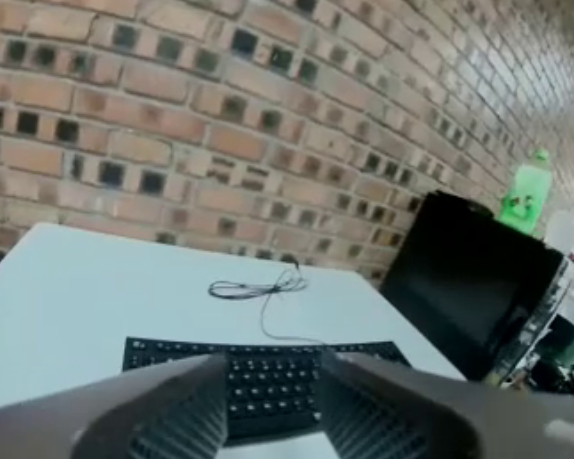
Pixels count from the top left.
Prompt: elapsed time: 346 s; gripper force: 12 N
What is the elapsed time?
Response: The elapsed time is 346 s.

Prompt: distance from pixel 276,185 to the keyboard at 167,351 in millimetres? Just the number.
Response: 391

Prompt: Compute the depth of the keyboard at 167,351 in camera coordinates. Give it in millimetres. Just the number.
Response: 265

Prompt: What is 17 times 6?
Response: 102

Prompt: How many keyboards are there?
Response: Just one.

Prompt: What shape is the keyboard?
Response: A long rectangle.

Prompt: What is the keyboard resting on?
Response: The keyboard is resting on a white table.

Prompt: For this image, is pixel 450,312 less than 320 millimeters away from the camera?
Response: No.

